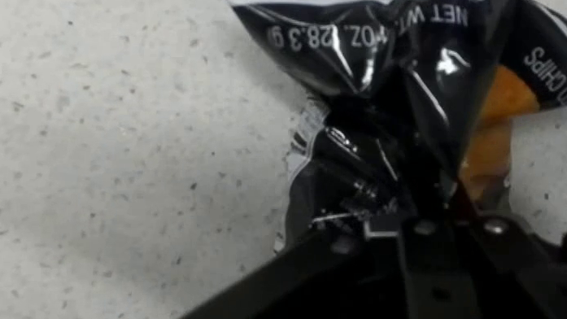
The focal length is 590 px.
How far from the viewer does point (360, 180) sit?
0.506ft

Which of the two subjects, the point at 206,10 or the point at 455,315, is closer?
the point at 455,315

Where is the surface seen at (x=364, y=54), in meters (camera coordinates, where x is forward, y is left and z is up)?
(0.145, -0.020, 0.026)

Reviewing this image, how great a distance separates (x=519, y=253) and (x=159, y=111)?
0.136m

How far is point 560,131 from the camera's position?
0.217 meters

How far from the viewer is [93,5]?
200mm

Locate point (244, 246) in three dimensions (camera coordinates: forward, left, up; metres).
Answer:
(0.223, 0.014, -0.032)

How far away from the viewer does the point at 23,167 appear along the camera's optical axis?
213 mm

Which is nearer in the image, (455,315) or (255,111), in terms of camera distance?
(455,315)

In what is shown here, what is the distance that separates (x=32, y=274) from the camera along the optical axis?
0.222m

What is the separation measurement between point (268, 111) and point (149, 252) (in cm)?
6.8

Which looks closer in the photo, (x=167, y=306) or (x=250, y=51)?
(x=250, y=51)

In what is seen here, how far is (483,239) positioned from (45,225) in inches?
6.27

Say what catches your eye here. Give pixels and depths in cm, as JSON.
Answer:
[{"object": "black chip bag", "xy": [386, 70], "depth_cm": 14.4}]

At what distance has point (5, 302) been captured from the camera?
0.224 m

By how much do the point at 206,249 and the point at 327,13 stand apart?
0.109 meters

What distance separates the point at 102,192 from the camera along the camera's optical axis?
0.216m

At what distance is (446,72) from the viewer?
141 mm
